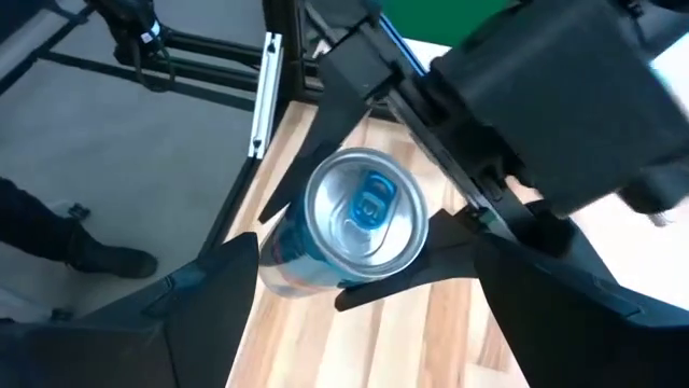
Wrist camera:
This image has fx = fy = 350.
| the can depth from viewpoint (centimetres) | 12.8 |
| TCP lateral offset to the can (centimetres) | left: 1.0 |
